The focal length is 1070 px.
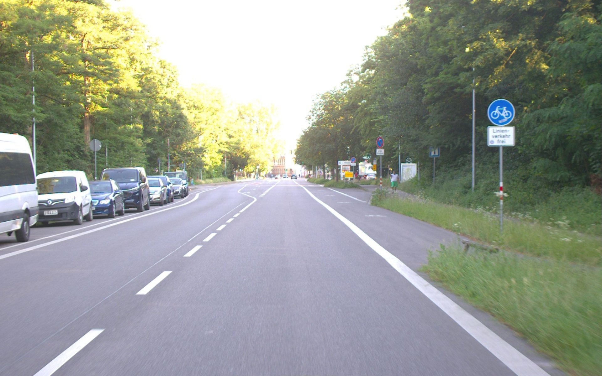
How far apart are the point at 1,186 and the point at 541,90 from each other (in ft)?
102

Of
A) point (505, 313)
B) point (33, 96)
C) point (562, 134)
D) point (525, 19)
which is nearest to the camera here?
point (505, 313)

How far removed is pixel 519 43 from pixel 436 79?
26.4m

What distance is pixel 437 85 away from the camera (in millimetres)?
60442

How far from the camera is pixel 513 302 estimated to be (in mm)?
10618

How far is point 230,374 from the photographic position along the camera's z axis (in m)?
7.76

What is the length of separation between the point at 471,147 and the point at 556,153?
68.4ft

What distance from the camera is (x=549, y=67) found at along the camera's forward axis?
3989 cm

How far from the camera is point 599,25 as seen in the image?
33448mm

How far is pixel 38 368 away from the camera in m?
7.95

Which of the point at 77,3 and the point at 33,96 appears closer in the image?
the point at 33,96

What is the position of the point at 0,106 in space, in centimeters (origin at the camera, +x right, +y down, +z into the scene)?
(-1553, -403, 5584)

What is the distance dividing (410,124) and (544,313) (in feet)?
224

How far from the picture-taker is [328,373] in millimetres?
7874

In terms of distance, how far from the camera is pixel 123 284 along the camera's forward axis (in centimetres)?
1358

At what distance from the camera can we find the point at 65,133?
2620 inches

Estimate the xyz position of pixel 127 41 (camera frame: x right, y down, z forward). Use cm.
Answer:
(-1246, -1031, 7795)

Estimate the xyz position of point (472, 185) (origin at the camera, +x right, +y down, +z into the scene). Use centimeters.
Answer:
(857, 4, 5319)

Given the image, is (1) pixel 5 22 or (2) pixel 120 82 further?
(2) pixel 120 82

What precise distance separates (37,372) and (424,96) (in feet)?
193

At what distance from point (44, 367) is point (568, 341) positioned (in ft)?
13.4

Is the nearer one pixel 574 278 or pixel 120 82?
pixel 574 278

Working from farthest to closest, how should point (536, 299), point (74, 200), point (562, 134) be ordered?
point (562, 134)
point (74, 200)
point (536, 299)
